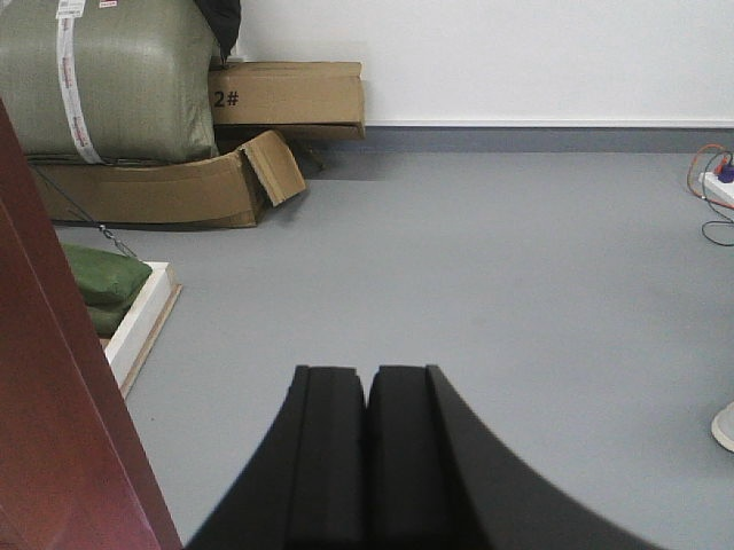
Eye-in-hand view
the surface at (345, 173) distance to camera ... 2.12 meters
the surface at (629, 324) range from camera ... 1.45 meters
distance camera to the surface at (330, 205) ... 1.95 meters
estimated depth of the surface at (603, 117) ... 2.13 meters
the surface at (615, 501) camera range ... 1.07 meters
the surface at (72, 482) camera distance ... 0.54 meters
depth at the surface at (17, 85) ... 1.59 meters
